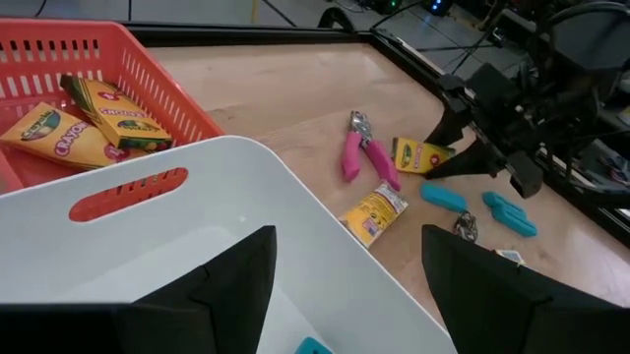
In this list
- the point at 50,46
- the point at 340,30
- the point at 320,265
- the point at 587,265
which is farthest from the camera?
the point at 340,30

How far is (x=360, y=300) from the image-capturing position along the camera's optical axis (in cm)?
17.7

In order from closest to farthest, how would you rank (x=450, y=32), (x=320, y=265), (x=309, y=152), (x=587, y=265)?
(x=320, y=265) → (x=309, y=152) → (x=587, y=265) → (x=450, y=32)

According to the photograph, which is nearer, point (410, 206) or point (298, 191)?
point (298, 191)

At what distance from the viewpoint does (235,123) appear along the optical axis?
32.1cm

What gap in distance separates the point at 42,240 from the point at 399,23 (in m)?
4.895

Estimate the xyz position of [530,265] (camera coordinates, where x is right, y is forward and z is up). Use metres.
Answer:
(0.244, 0.363, -0.099)

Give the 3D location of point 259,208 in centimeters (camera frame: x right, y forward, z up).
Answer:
(-3.8, 20.8, -1.9)

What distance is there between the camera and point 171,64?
1.131ft

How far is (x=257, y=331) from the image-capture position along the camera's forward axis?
0.086 m

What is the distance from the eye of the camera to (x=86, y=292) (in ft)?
0.563

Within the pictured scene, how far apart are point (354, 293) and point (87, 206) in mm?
141

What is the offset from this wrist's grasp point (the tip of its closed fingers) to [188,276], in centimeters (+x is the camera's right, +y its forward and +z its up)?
(-3.9, -4.0, -0.2)

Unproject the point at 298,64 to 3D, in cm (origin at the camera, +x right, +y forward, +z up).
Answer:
(-2.8, 47.0, 17.1)

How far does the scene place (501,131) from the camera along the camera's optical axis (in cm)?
35.1

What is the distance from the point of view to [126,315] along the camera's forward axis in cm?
3.7

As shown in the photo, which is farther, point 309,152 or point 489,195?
point 489,195

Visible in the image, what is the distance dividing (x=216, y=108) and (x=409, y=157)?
22.8 centimetres

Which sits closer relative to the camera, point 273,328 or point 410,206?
point 273,328

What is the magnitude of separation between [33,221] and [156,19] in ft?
7.851

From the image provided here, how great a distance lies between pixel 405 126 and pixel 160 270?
38.6 cm

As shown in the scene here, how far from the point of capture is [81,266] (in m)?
0.162

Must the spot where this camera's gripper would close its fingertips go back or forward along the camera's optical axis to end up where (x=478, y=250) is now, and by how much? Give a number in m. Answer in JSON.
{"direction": "back", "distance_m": 0.026}

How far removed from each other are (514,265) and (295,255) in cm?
14.2

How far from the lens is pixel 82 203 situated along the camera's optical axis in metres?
0.142

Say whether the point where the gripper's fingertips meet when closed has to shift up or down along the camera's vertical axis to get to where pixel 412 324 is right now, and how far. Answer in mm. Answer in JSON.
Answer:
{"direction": "down", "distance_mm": 53}

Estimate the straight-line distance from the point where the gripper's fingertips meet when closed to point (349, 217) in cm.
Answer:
16.4
